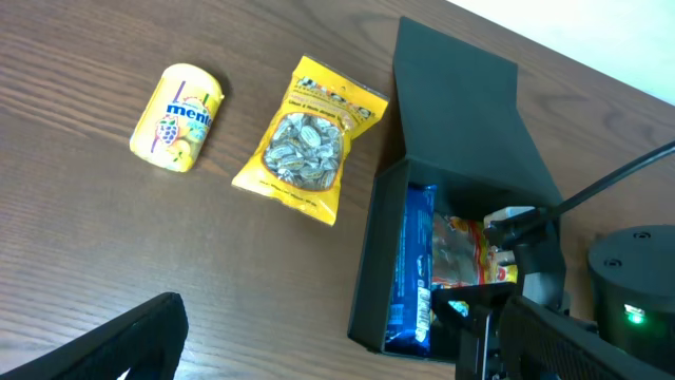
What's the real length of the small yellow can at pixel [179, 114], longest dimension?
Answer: 9.6 cm.
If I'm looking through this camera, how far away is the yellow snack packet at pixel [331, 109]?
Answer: 36.3 cm.
